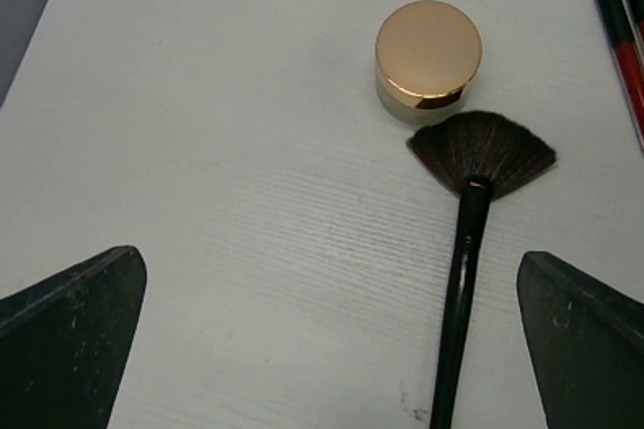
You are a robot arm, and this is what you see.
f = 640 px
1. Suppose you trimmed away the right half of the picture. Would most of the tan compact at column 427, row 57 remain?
No.
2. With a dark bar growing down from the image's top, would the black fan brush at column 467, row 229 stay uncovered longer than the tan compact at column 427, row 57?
Yes.
